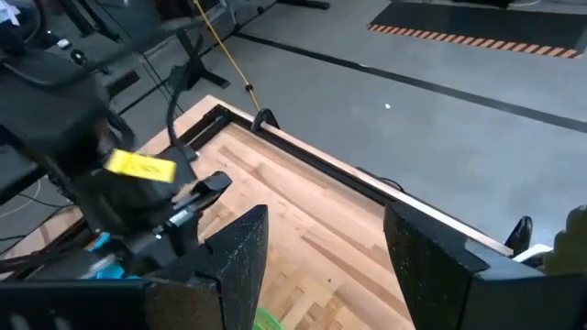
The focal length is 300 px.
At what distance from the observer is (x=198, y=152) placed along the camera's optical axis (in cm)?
79.7

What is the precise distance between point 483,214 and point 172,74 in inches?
110.27

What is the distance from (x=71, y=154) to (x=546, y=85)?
2.35 meters

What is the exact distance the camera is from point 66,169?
23.1 cm

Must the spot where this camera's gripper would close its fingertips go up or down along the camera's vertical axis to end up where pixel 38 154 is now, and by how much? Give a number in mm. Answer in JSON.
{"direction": "up", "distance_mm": 26}

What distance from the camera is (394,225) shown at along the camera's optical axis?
94mm

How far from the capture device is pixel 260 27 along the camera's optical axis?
3387mm

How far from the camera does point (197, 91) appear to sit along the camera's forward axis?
282.4 centimetres

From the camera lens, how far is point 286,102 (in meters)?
2.36

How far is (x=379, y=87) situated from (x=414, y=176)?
0.84 metres

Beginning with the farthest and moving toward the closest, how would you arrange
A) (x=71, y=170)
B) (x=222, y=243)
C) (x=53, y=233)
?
(x=53, y=233) → (x=71, y=170) → (x=222, y=243)

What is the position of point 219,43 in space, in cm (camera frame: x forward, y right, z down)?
(332.2, -88.9, -136.7)

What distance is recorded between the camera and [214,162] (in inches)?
29.78

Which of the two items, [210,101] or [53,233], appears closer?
[53,233]

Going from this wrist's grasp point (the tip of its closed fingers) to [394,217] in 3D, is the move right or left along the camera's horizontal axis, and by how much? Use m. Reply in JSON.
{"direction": "right", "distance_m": 0.020}

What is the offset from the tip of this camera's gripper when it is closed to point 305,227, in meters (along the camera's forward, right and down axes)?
(0.464, 0.003, 0.101)

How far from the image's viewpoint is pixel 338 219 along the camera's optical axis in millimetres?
568

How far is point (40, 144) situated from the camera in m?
0.19

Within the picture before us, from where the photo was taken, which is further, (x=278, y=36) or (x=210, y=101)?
(x=278, y=36)

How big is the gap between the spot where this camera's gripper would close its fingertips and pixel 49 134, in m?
0.19

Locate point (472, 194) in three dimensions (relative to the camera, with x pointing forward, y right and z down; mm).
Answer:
(1474, 864, 146)

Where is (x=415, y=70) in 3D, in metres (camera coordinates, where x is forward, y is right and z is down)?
(2.200, 0.866, -0.708)

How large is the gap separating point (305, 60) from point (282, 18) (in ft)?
3.44

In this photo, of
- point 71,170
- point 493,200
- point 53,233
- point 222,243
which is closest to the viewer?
point 222,243

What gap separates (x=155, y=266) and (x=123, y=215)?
0.162 feet

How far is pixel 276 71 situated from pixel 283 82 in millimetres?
220

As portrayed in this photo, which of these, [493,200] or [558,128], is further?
[558,128]
